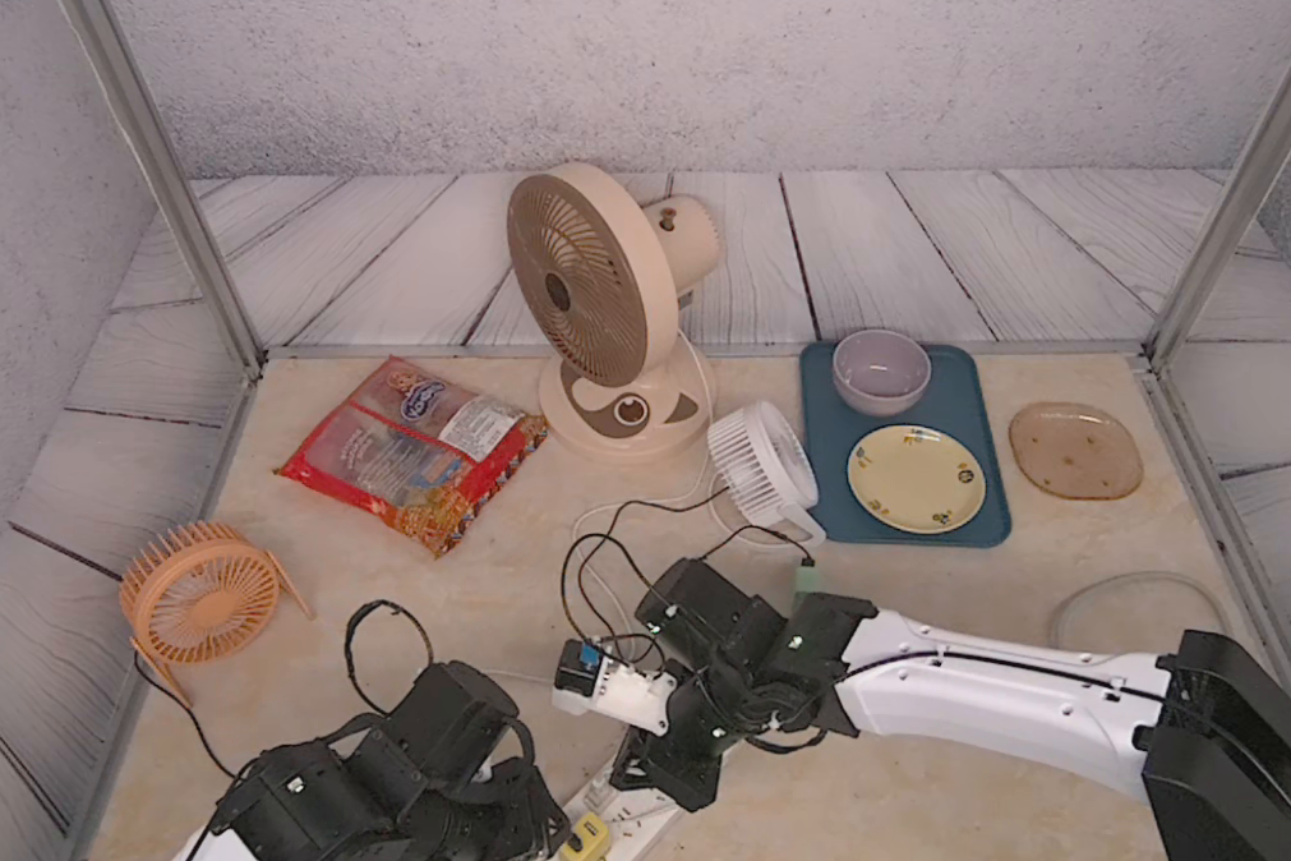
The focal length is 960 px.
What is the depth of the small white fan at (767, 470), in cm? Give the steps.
Real span ≈ 14.7 cm
Opposite edges: (736, 407), (798, 532)
Span in pixels = √((798 − 736)² + (532 − 407)²) = 140 px
Distance from the camera = focal length × real span ÷ span in pixels = 960 × 14.7 ÷ 140 = 100.8 cm
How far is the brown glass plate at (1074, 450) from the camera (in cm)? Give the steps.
Real span ≈ 14.6 cm
Opposite edges: (1009, 450), (1138, 450)
Span in pixels = 1138 − 1009 = 129 px
Distance from the camera = focal length × real span ÷ span in pixels = 960 × 14.6 ÷ 129 = 108.7 cm
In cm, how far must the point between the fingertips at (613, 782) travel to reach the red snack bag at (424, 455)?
44.5
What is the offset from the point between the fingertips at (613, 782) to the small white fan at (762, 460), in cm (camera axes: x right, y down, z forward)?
14.2, -25.4, 18.4
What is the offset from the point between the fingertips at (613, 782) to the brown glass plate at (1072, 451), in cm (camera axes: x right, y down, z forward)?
52.3, -25.7, 34.6
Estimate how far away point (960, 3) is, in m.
0.94
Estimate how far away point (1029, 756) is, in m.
0.52
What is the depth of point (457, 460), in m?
1.07
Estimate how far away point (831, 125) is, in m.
1.04
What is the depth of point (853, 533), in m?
1.03
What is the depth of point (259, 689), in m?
0.94
